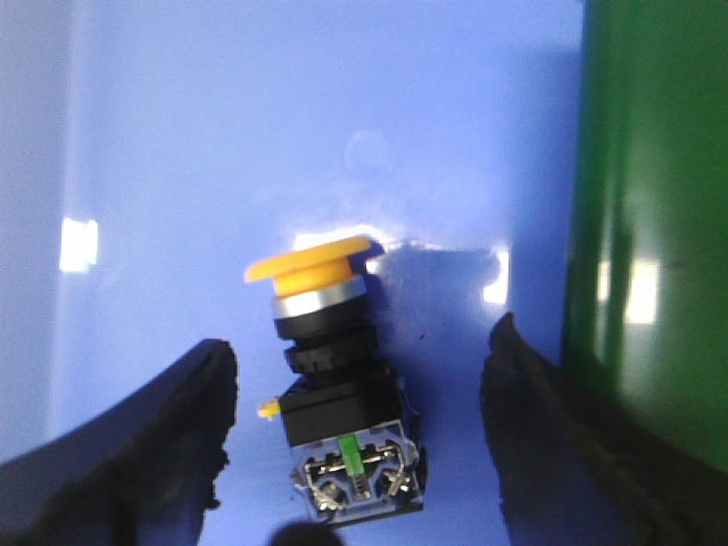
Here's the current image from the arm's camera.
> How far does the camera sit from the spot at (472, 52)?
0.180m or so.
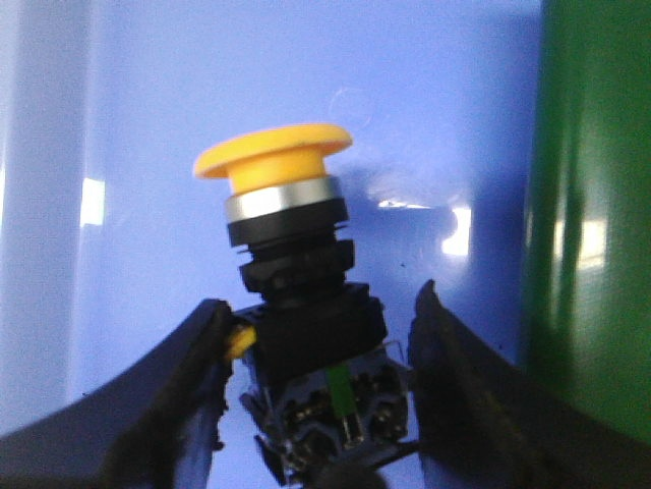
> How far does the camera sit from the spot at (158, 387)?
0.078m or so.
